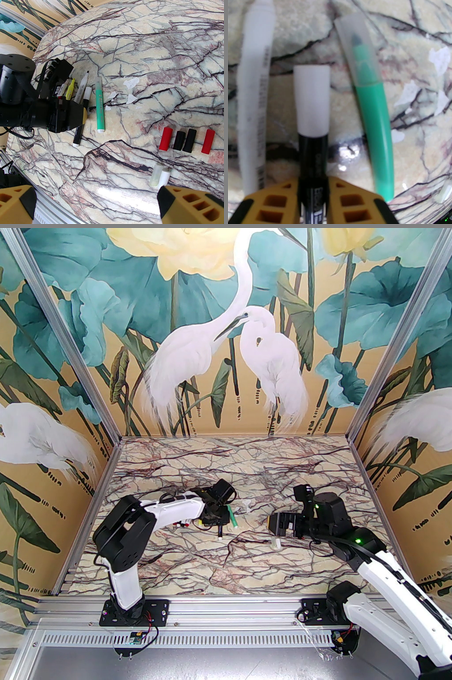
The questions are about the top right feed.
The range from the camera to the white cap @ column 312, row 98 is 6.6 cm.
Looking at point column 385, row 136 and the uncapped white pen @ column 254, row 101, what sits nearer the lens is the uncapped white pen @ column 254, row 101.
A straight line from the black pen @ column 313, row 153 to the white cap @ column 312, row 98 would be 2.6 cm long.
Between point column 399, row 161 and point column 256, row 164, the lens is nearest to point column 256, row 164.
